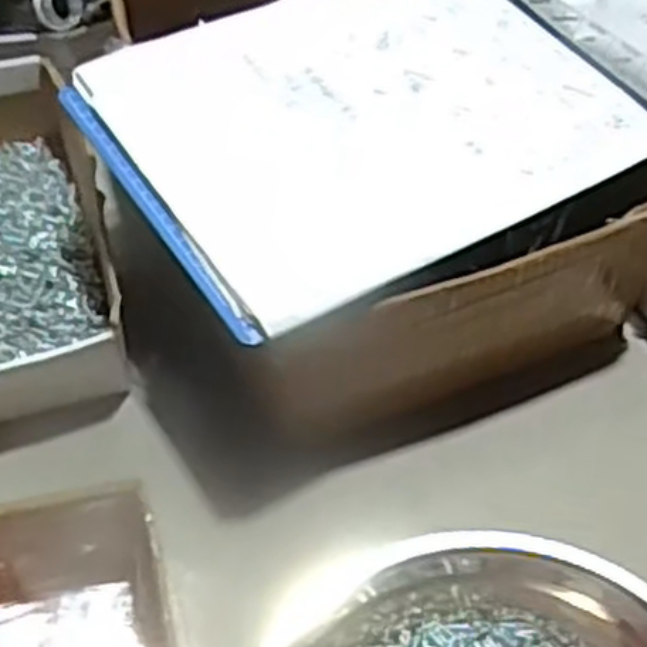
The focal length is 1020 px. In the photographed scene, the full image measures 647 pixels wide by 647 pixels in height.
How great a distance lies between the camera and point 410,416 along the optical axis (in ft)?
1.985

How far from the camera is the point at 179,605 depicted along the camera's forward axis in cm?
55.0

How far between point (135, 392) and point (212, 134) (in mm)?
164

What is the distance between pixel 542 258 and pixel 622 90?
131 millimetres

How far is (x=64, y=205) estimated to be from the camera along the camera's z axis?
703mm

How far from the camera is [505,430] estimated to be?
23.96 inches

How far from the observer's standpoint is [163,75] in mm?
607

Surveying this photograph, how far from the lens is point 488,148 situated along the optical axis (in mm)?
582

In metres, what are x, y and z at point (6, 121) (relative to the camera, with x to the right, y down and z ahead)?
(-0.225, -0.142, 0.746)

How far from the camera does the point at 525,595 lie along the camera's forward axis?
55.3cm

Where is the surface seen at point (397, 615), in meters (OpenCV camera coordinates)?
(0.039, 0.153, 0.519)

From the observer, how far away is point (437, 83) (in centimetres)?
61.4

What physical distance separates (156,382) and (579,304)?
26.0cm

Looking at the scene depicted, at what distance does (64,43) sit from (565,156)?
36.8 cm

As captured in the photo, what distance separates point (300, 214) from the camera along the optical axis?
21.76 inches

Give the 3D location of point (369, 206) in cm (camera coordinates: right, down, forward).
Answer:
(2.5, -6.2, 55.4)

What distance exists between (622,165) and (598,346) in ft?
0.447

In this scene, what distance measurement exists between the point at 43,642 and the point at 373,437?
221 mm
